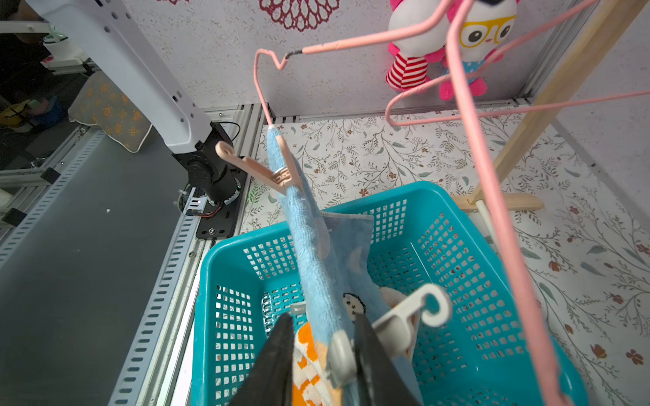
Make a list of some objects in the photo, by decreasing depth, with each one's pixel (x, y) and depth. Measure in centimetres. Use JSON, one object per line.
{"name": "patterned cushion", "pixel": [100, 102], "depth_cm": 61.4}
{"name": "pink plush toy", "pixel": [413, 55], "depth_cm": 50.1}
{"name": "teal plastic basket", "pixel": [481, 356], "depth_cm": 29.3}
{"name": "orange and white cloth", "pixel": [310, 387], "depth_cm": 29.0}

